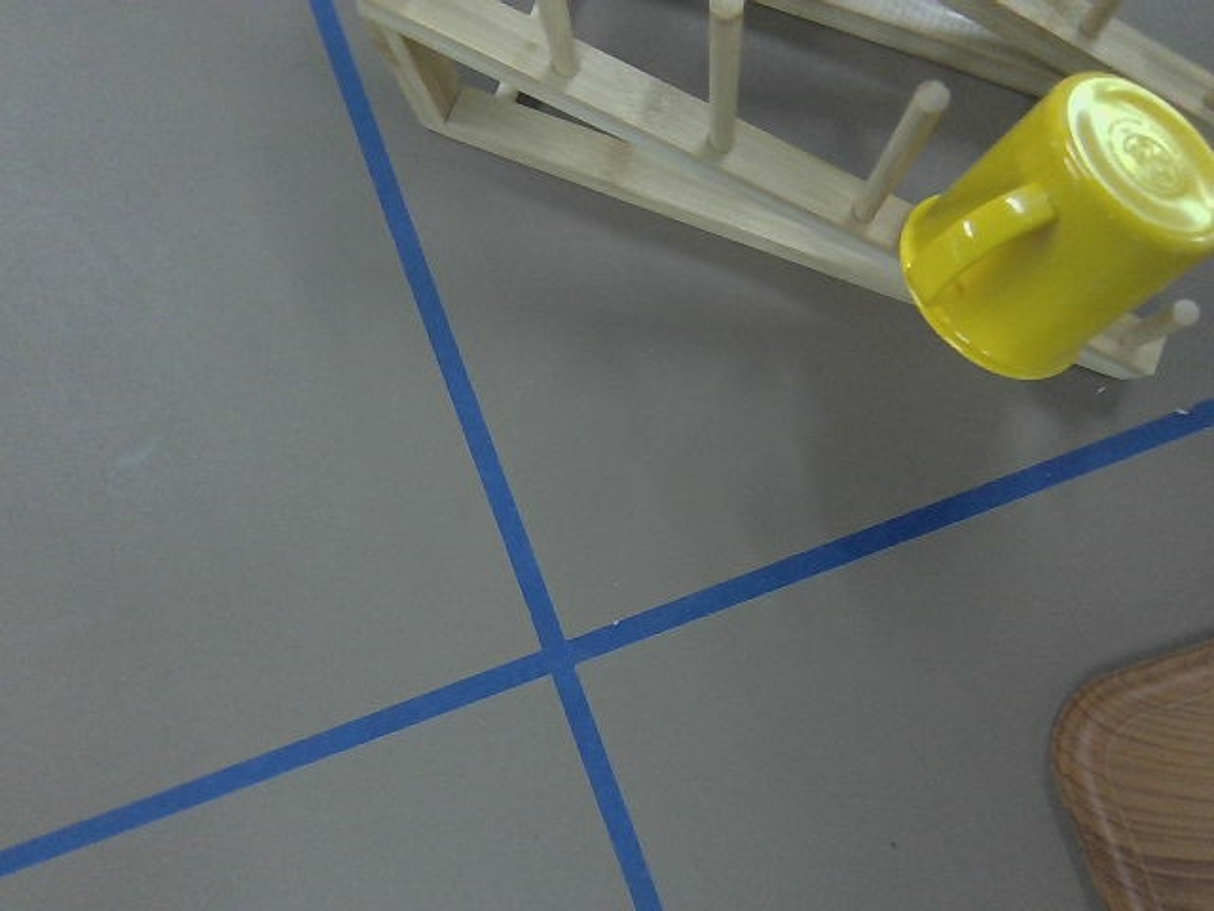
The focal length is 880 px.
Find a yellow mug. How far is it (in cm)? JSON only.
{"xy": [1053, 236], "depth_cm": 25.2}
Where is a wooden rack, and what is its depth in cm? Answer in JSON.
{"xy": [626, 93], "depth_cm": 29.9}
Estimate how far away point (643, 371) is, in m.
0.365
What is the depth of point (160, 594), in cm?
37.2
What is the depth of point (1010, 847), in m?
0.334
